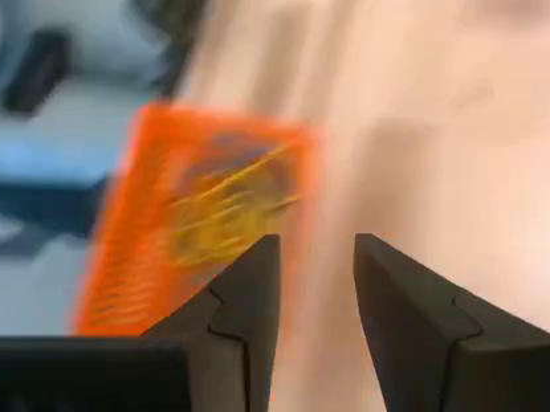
The lateral move that lines the hand up with the small square orange plastic bin @ <212, 187> is 53 millimeters left.
The axial distance from the jaws to the small square orange plastic bin @ <212, 187> is 166 millimeters.
